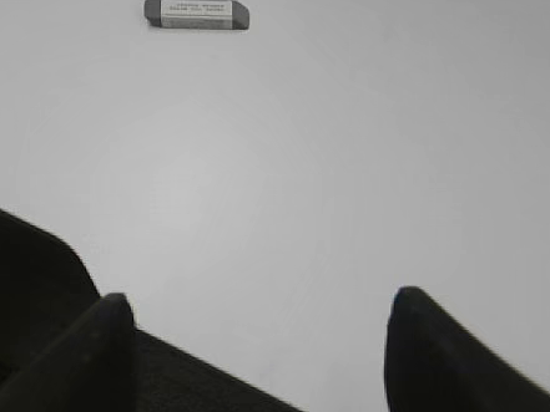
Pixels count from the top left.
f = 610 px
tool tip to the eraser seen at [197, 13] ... 11.7 inches
